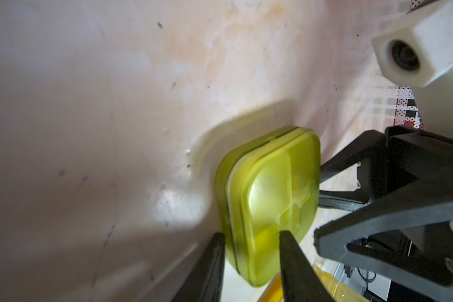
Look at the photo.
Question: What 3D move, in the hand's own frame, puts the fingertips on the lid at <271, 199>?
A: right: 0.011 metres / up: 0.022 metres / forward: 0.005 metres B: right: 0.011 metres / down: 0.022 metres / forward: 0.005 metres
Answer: A

